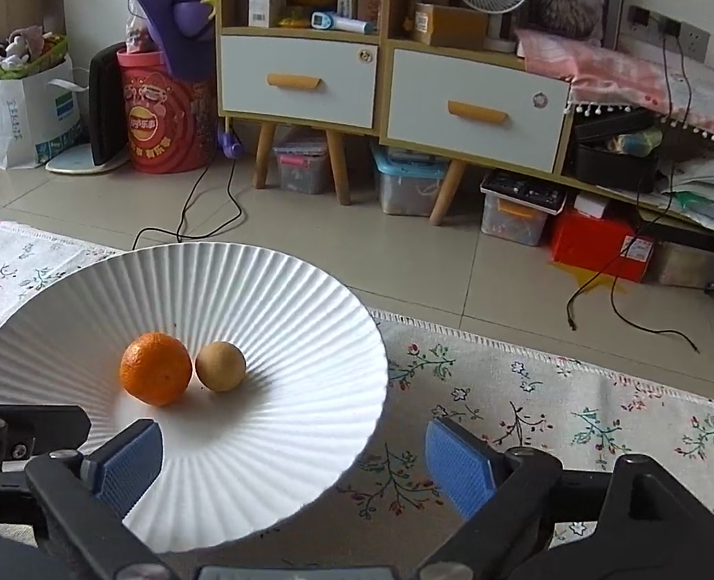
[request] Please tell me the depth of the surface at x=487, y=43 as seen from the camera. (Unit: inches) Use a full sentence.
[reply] The depth of the surface at x=487, y=43 is 37.3in.
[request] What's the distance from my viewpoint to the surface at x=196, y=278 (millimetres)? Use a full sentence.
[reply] The camera is separated from the surface at x=196, y=278 by 294mm.
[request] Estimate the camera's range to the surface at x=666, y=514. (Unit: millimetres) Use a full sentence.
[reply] In this image, the depth of the surface at x=666, y=514 is roughly 74mm.
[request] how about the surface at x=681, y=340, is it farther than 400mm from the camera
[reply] Yes.
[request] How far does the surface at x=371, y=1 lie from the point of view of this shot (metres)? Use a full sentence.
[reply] From the lens, the surface at x=371, y=1 is about 0.994m away.
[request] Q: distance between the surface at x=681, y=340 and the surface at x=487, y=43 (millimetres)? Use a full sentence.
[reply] A straight line from the surface at x=681, y=340 to the surface at x=487, y=43 would be 704mm long.
